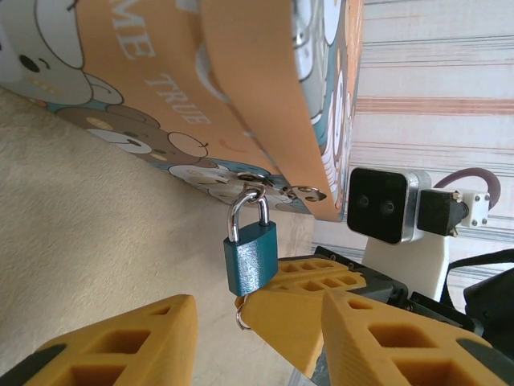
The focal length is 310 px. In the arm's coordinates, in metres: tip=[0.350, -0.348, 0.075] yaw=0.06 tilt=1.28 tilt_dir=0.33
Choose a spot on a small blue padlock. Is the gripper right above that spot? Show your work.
Small blue padlock: at (250, 259)
Where the gripper would land: (105, 277)
Offset right in the picture ≈ 0.029 m
Offset up in the picture ≈ 0.001 m
Picture right, in the arm's axes = (cos(yaw), sin(yaw)) = (cos(0.06), sin(0.06)) = (0.998, 0.060)
Picture up, in the arm's axes = (-sin(yaw), cos(yaw)) = (-0.060, 0.998)
Move = offset right × picture right + offset up × picture up = 0.029 × (0.998, 0.060) + 0.001 × (-0.060, 0.998) = (0.029, 0.003) m
Target = tip + move = (0.350, -0.348) + (0.029, 0.003) = (0.379, -0.345) m
Distance to move = √(0.029² + 0.003²) = 0.029 m
Lined up (within 0.02 m)? 0.029 ≥ 0.02, so no
